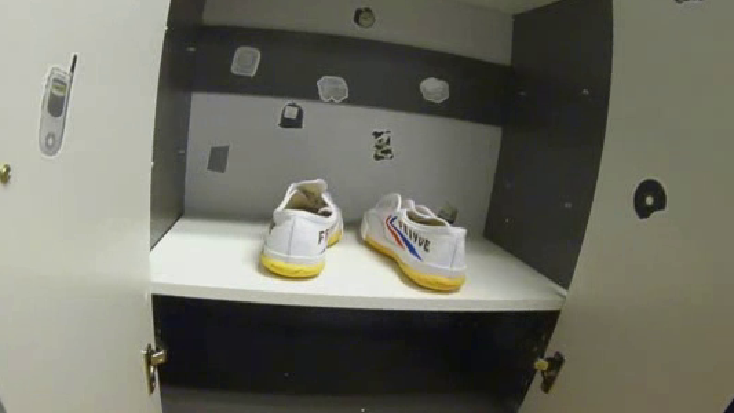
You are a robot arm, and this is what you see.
**What's the as-the-crow-flies distance from the surface at (146, 233) to the surface at (110, 168)?**
11.2 cm

**Estimate depth: the surface at (612, 109).**
42.4 cm

**Judge whether the surface at (435, 399) lies more than 30 cm away from the camera.**
Yes

